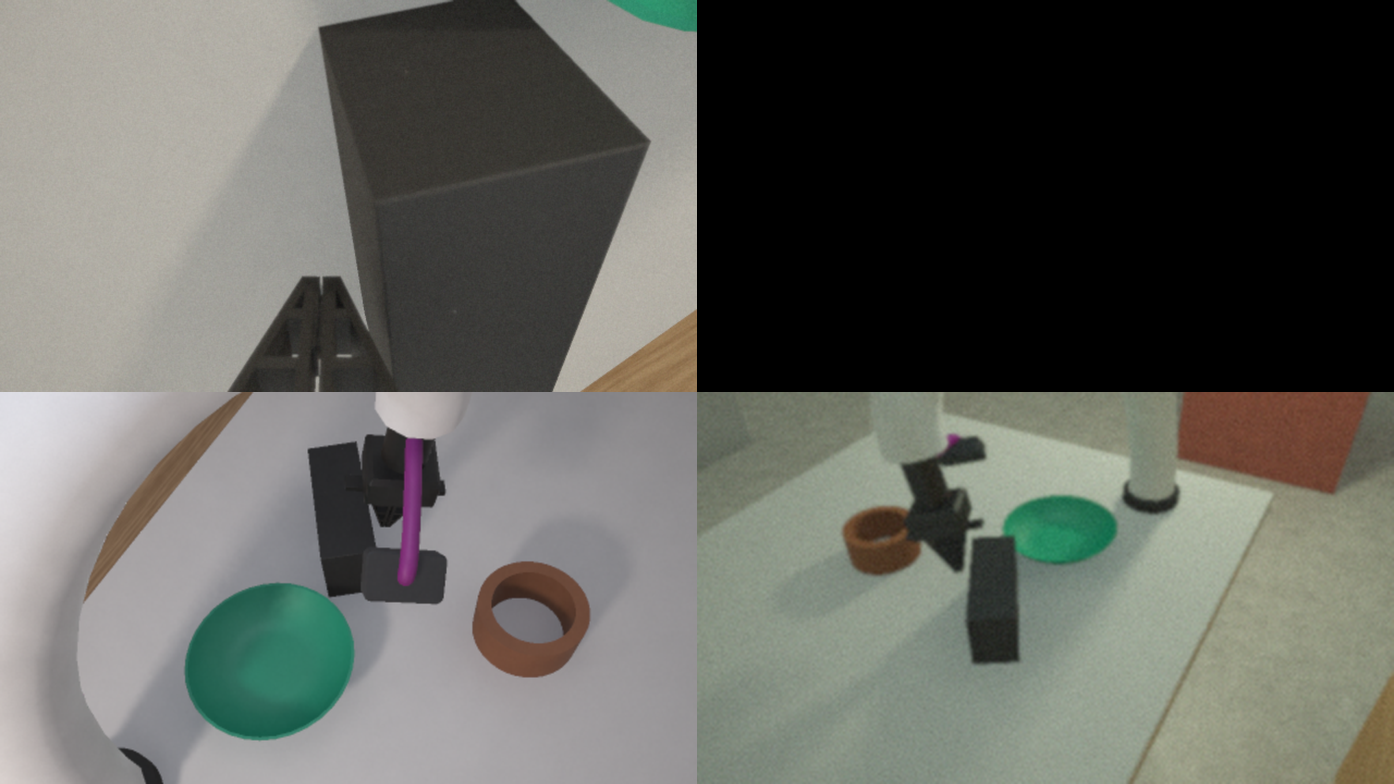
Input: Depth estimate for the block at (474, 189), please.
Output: 10.1 centimetres.
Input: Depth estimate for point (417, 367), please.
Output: 14.8 centimetres.
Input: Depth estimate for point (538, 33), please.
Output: 13.3 centimetres.
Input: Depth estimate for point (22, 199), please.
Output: 17.1 centimetres.
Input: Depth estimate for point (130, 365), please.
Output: 25.0 centimetres.
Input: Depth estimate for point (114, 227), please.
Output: 18.7 centimetres.
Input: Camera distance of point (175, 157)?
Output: 17.1 centimetres.
